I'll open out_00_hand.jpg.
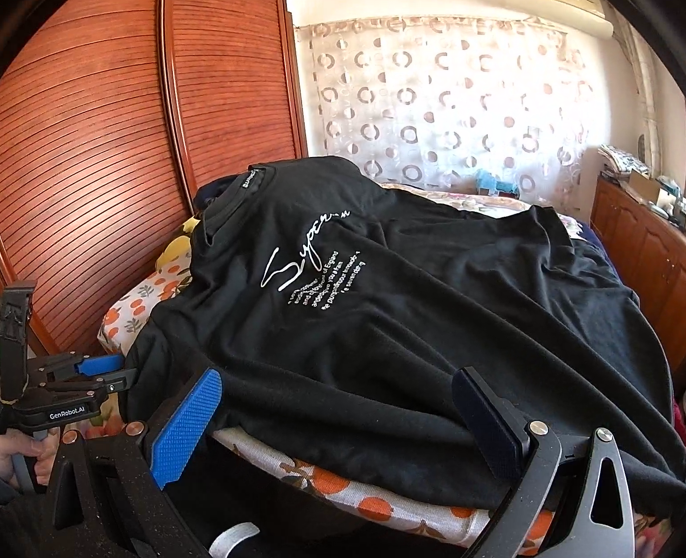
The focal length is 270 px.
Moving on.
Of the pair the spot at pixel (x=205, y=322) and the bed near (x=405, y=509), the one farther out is the spot at pixel (x=205, y=322).
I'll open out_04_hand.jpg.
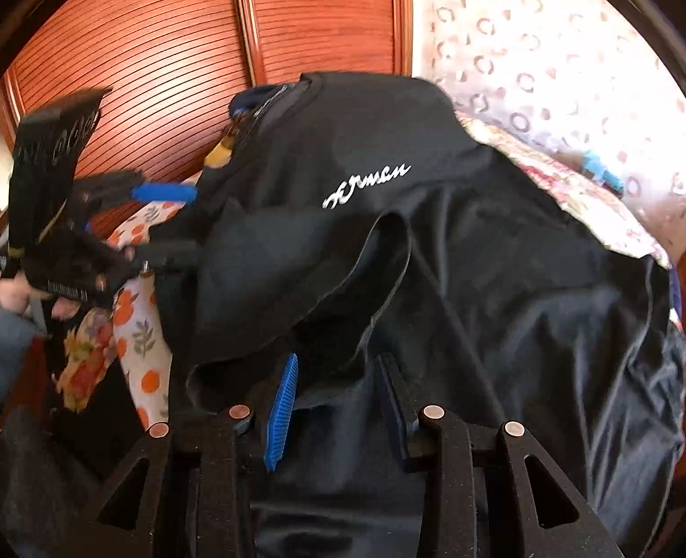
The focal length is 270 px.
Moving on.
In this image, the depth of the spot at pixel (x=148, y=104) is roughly 46.4cm.
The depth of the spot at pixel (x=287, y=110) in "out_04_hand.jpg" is 20.8cm.
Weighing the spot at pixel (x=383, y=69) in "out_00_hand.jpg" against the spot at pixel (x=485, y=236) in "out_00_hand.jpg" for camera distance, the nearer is the spot at pixel (x=485, y=236) in "out_00_hand.jpg".
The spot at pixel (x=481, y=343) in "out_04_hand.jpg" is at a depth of 13.5cm.
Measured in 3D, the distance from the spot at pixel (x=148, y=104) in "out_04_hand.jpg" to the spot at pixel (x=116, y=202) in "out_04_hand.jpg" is 59.6cm.
